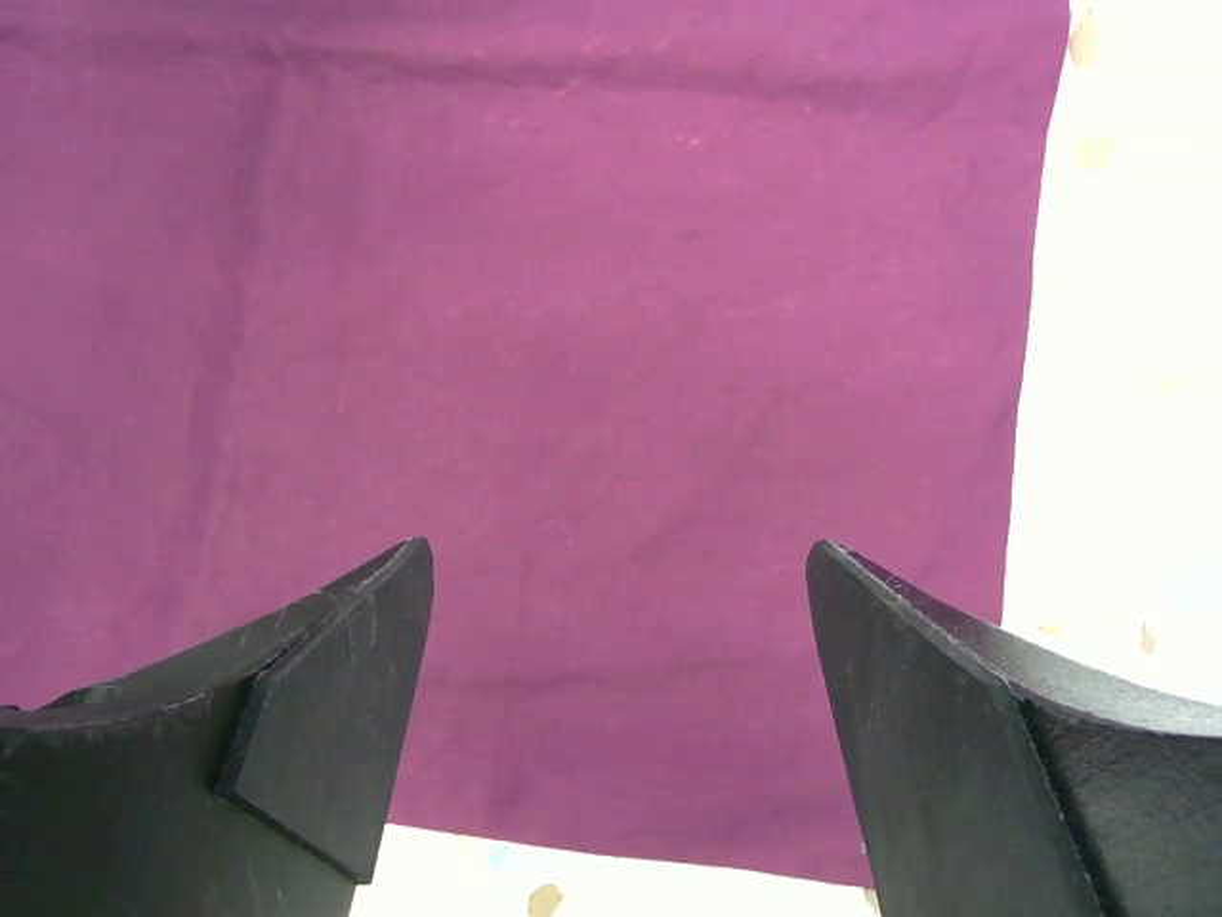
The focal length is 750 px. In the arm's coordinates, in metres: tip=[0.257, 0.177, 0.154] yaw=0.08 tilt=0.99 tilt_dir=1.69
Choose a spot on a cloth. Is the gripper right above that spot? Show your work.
Cloth: at (625, 300)
Spot straight below the gripper: (644, 559)
Offset right in the image ≈ -0.006 m
Offset up in the image ≈ 0.100 m
Image right, in the arm's axes = (cos(yaw), sin(yaw)) = (cos(0.08), sin(0.08)) = (0.997, 0.080)
Image up, in the arm's axes = (-sin(yaw), cos(yaw)) = (-0.080, 0.997)
Move = offset right · image right + offset up · image up = -0.006 · (0.997, 0.080) + 0.100 · (-0.080, 0.997) = (-0.014, 0.099) m
Target = tip + move = (0.257, 0.177) + (-0.014, 0.099) = (0.243, 0.276) m
Distance to move = √((-0.014)² + 0.099²) = 0.100 m
Lined up (within 0.02 m)? 0.100 ≥ 0.02, so no
